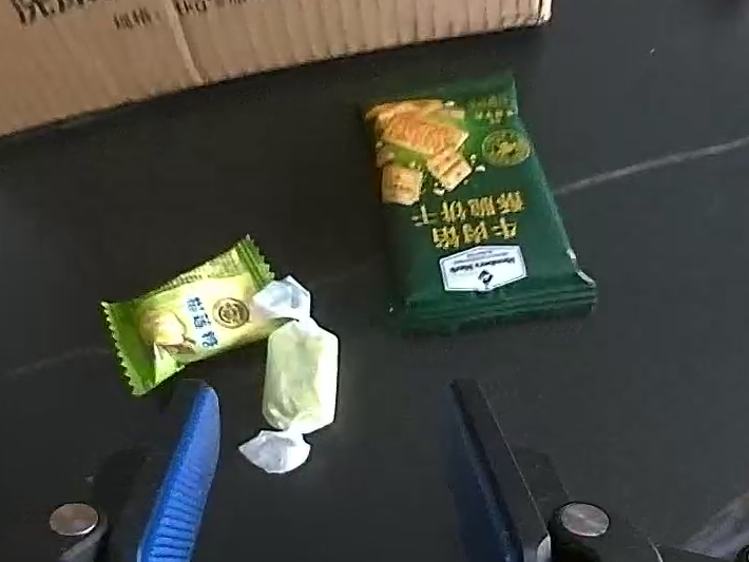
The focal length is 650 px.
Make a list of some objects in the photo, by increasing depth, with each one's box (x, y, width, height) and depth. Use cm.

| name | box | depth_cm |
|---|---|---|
| white wrapped candy | [239, 278, 100, 195] | 15.1 |
| dark green snack packet | [365, 74, 231, 258] | 16.5 |
| green candy packet | [101, 237, 179, 158] | 16.7 |

